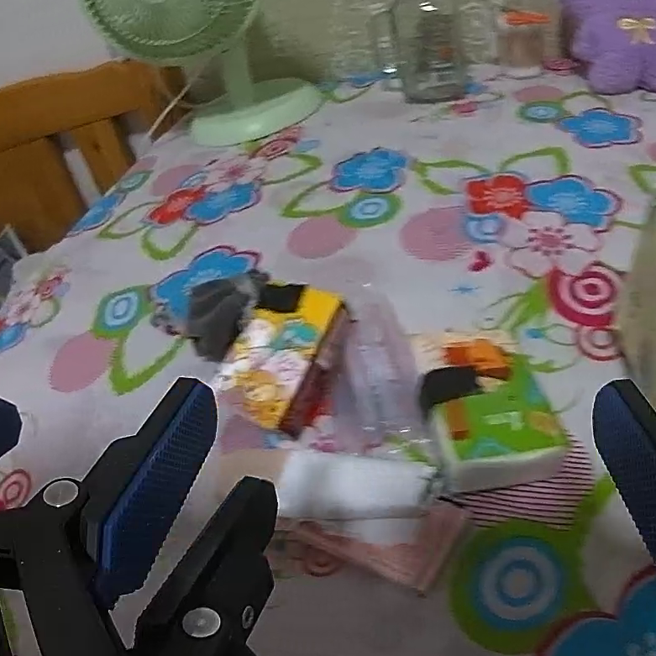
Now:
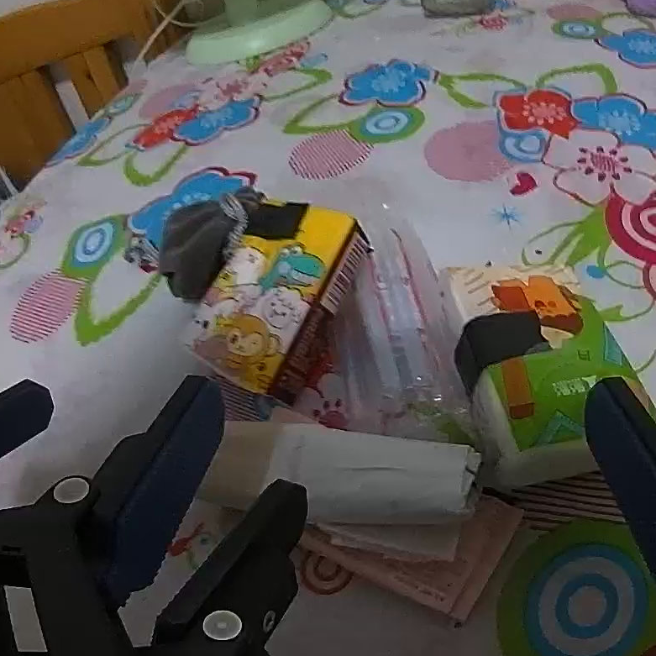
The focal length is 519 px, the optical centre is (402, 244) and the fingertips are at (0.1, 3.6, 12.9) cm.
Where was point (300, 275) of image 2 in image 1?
[301, 340]
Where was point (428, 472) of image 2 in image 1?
[395, 482]
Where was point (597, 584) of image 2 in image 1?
[526, 566]
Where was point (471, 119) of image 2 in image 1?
[440, 205]
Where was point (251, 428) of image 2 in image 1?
[263, 453]
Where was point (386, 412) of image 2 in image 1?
[367, 443]
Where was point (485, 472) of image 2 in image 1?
[438, 482]
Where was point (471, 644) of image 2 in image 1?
[431, 610]
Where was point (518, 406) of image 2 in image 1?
[457, 432]
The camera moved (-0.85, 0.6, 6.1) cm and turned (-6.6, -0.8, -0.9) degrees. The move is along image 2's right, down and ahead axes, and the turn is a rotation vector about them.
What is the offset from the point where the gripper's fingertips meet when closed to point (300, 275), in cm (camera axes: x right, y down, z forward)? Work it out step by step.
Match in image 1: (301, 340)
Lens distortion: small
Without the rotation = (301, 340) rotated by (6.6, 0.8, 0.9) degrees = (309, 278)
Parallax in x = 309 - 300 = 9 px, too small to triangulate
Depth ≈ 18.5 cm
Right of the camera = (x - centre x) * depth / focal length = (300 - 402) * 18.5 / 519 = -3.6 cm
Down from the camera = (y - centre y) * depth / focal length = (275 - 244) * 18.5 / 519 = 1.1 cm
Offset = (right, down, depth) - fingertips = (-3.6, 1.1, 18.5) - (0.1, 3.6, 12.9) = (-3.7, -2.5, 5.6) cm
Between the fingers? no
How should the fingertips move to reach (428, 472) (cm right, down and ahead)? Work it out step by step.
Match in image 1: (395, 482)
Lens distortion: too large to triangulate
Depth ≈ 13.1 cm
Right of the camera ≈ 0.7 cm
Down from the camera ≈ 6.2 cm
Offset = (right, down, depth) - fingertips = (0.7, 6.2, 13.1) - (0.1, 3.6, 12.9) = (0.6, 2.6, 0.2) cm
Between the fingers? no
